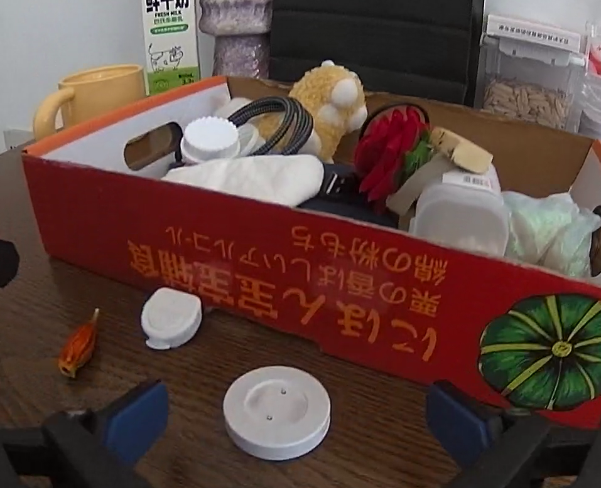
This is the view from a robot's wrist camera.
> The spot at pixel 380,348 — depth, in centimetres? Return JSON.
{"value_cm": 19}
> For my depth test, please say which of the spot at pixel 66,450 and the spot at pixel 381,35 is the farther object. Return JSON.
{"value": "spot at pixel 381,35"}
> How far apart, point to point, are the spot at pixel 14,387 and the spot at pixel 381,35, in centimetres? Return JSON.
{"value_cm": 50}
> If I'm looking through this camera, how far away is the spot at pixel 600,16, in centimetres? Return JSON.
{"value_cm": 44}
